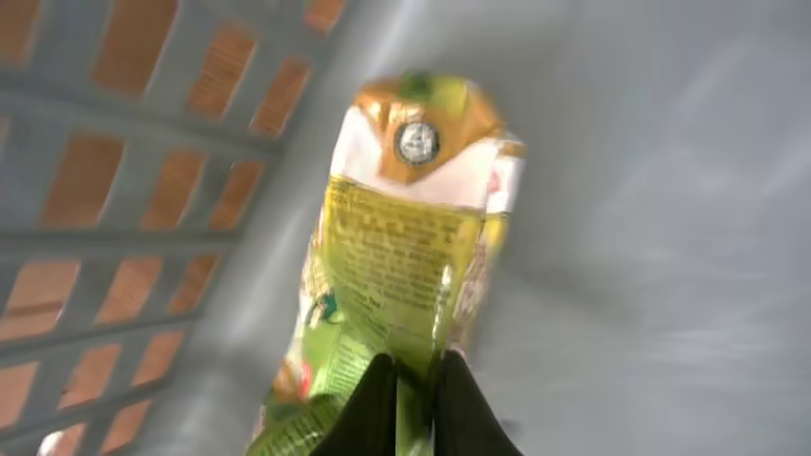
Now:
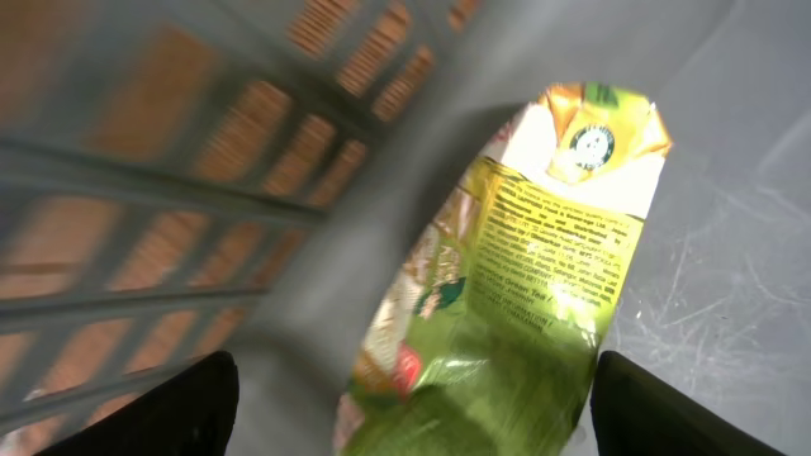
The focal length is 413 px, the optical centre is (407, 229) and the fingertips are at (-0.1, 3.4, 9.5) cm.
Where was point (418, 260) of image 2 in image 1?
[304, 272]
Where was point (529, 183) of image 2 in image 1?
[362, 186]
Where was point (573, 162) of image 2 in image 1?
[400, 161]
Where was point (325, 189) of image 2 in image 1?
[221, 213]
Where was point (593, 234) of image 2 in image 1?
[423, 235]
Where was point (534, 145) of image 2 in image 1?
[357, 149]
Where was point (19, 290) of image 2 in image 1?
out of view
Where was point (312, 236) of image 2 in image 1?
[232, 255]
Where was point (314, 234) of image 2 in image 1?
[235, 253]
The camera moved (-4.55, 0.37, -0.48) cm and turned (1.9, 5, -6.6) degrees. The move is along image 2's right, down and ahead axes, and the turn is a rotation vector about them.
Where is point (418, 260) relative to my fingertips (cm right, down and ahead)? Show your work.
Same point in image 1: (304, 272)
Lens distortion: small
With the camera's turn undone = (304, 272) rotated by (-1.9, -5, 6.6) degrees = (259, 273)
Shift in x = 259 - 418 = -159 px
Pixels from centre = 259 - 407 = -148 px
Depth = (focal length * move right - pixels from centre * move ahead) / shift = (413 * (-4.55) - (-148) * (-0.48)) / (-159) = (-1879.15 - 71.04) / (-159) = -1950.19 / (-159) = 12.3 cm
Right of the camera = (x - centre x) * depth / focal length = (418 - 407) * 12.3 / 413 = 0.3 cm
Down from the camera = (y - centre y) * depth / focal length = (260 - 229) * 12.3 / 413 = 0.9 cm
From the fingertips = (right, down, depth) - fingertips = (0.3, 0.9, 12.3) - (-0.1, 3.4, 9.5) = (0.4, -2.5, 2.8) cm
Between the fingers? no
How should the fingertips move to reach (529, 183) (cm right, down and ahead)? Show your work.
Same point in image 1: (362, 186)
Lens distortion: small
With the camera's turn undone = (362, 186) rotated by (-1.9, -5, 6.6) degrees = (330, 192)
Shift in x = 330 - 529 = -199 px
Pixels from centre = 330 - 407 = -77 px
Depth = (focal length * move right - pixels from centre * move ahead) / shift = (413 * (-4.55) - (-77) * (-0.48)) / (-199) = (-1879.15 - 36.96) / (-199) = -1916.11 / (-199) = 9.6 cm
Right of the camera = (x - centre x) * depth / focal length = (529 - 407) * 9.6 / 413 = 2.8 cm
Down from the camera = (y - centre y) * depth / focal length = (183 - 229) * 9.6 / 413 = -1.1 cm
From the fingertips = (right, down, depth) - fingertips = (2.8, -1.1, 9.6) - (-0.1, 3.4, 9.5) = (2.9, -4.5, 0.1) cm
Between the fingers? no
